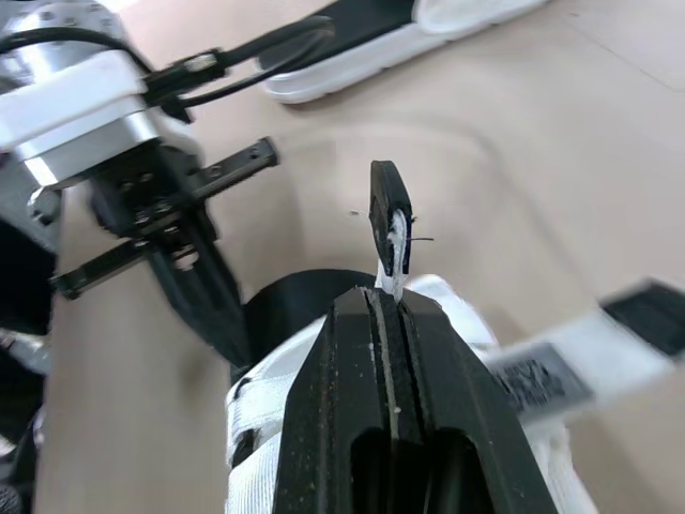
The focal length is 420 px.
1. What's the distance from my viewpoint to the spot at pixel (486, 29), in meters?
approximately 0.304m
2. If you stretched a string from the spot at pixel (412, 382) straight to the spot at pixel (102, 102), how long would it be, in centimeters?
approximately 12.4cm
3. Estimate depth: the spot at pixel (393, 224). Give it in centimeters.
approximately 8.0cm
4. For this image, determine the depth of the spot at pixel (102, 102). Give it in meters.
approximately 0.125m
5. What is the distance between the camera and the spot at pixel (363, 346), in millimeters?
approximately 68mm
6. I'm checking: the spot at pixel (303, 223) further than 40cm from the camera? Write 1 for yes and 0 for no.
0
